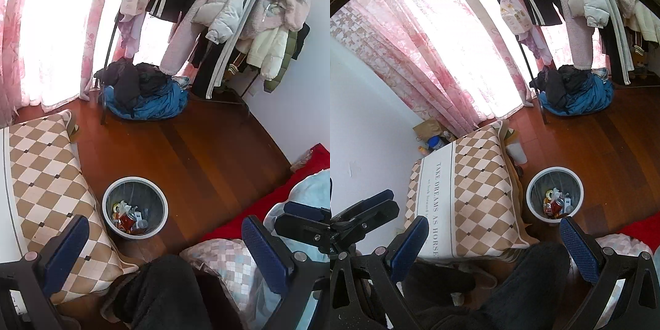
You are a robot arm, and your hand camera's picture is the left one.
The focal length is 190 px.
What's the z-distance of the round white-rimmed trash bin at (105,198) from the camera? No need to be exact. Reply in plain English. Measured from the camera, the round white-rimmed trash bin at (105,198) is 64 cm away.
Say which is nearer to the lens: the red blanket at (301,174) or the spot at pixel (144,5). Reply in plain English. Depth-wise, of the red blanket at (301,174) and the spot at pixel (144,5), the nearer is the spot at pixel (144,5).
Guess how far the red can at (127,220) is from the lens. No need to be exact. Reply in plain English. The distance between the lens and the red can at (127,220) is 79 cm.
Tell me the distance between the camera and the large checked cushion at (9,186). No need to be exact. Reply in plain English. From the look of it, the large checked cushion at (9,186) is 38 cm from the camera.
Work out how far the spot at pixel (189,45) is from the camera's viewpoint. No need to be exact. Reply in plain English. The camera sees the spot at pixel (189,45) at a depth of 90 cm.
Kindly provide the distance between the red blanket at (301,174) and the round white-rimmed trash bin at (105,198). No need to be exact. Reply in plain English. The actual distance between the red blanket at (301,174) and the round white-rimmed trash bin at (105,198) is close to 118 cm.
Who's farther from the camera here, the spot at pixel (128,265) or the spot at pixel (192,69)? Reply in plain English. Given the spot at pixel (128,265) and the spot at pixel (192,69), the farther one from the lens is the spot at pixel (192,69).
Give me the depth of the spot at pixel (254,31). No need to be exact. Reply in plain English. In this image, the depth of the spot at pixel (254,31) is roughly 87 cm.
